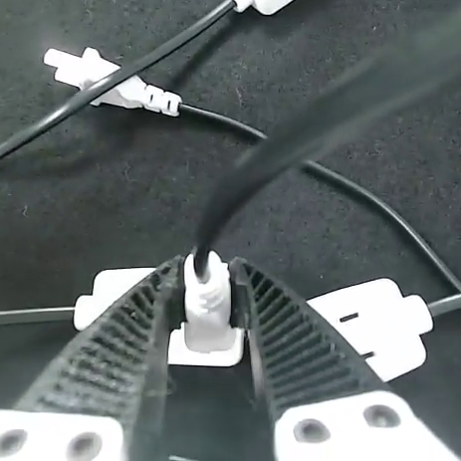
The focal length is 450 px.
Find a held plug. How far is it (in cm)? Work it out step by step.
Position in the image: (198, 303)
Edges: (184, 304), (230, 299)
Size in pixels = √((230 - 184)² + (304 - 299)²) = 46 px
Actual size ≈ 1.3 cm
Depth = focal length · actual size / size in pixels = 450 · 1.3 / 46 = 12.7 cm
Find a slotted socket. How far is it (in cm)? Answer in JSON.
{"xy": [371, 327], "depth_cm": 13.7}
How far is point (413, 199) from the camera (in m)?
0.165
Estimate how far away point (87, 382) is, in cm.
8.5
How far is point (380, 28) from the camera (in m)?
0.187
